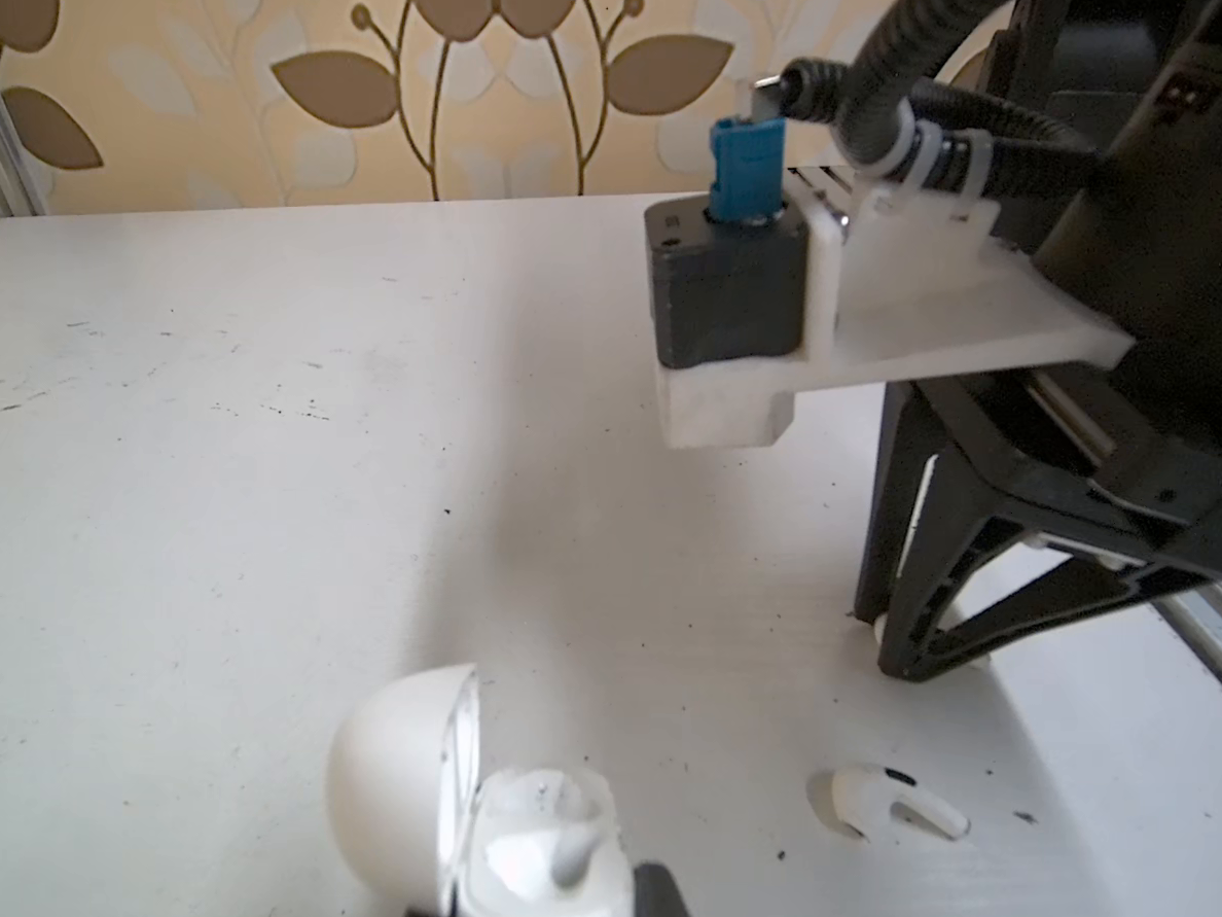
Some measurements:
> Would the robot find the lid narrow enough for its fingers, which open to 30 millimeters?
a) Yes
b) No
a
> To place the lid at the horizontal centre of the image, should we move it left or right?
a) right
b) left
a
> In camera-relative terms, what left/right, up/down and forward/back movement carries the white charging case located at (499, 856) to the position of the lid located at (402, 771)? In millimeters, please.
12 millimeters to the left, then 8 millimeters up, then 4 millimeters forward.
